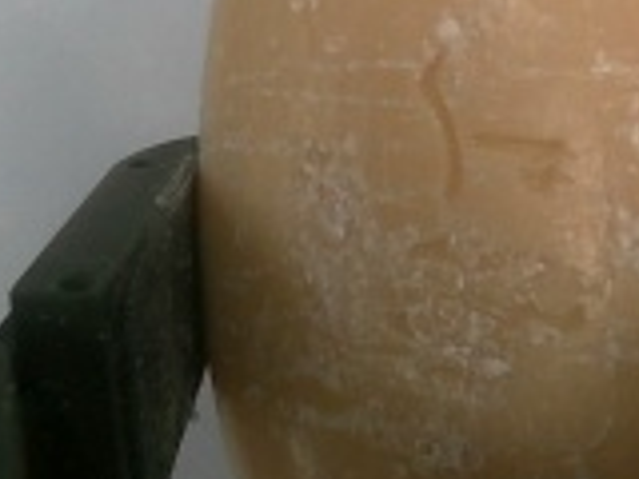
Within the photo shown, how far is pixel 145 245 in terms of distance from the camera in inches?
2.97

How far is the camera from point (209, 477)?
0.117 metres

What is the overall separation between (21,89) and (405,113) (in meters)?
0.066

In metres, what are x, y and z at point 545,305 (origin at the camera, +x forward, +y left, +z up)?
(0.070, -0.018, -0.005)

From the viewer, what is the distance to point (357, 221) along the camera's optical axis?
7.2cm

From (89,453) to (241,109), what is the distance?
0.030 meters

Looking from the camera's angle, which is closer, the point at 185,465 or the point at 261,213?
the point at 261,213

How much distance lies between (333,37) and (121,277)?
0.026 m

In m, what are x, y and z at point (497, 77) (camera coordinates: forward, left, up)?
(0.068, -0.014, 0.013)

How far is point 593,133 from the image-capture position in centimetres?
6.8

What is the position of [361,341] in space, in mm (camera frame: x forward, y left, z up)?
(74, -4, -8)

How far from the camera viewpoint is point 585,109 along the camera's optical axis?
0.068 m

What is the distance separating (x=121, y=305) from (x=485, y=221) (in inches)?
1.16

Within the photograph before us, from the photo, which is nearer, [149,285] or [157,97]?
[149,285]

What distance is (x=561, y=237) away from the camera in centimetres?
6.9

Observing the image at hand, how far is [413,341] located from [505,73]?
0.076 feet

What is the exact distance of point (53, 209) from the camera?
0.117 m

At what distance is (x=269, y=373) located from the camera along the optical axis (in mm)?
79

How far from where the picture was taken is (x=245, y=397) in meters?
0.082

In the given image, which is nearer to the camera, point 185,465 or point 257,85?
point 257,85
